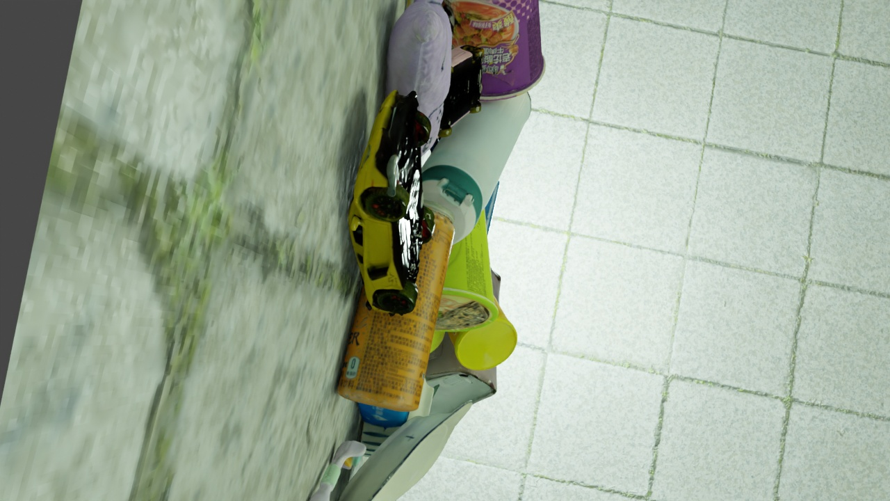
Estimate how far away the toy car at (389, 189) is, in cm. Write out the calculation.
Opposite edges: (394, 90), (387, 312)
Real size parallel to the image plane ≈ 12.7 cm
Size in the image = √((394 - 387)² + (312 - 90)²) = 222 px
Focal length ≈ 640 px
Depth = focal length × real size / size in the image = 640 × 12.7 / 222 = 36.6 cm
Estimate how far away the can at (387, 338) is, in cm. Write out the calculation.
Opposite edges: (435, 213), (392, 410)
Real size parallel to the image plane ≈ 14.5 cm
Size in the image = √((435 - 392)² + (410 - 213)²) = 202 px
Depth = focal length × real size / size in the image = 640 × 14.5 / 202 = 45.9 cm
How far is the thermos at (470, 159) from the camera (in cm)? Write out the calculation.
Opposite edges: (530, 102), (452, 241)
Real size parallel to the image plane ≈ 14.7 cm
Size in the image = √((530 - 452)² + (241 - 102)²) = 159 px
Depth = focal length × real size / size in the image = 640 × 14.7 / 159 = 59.2 cm
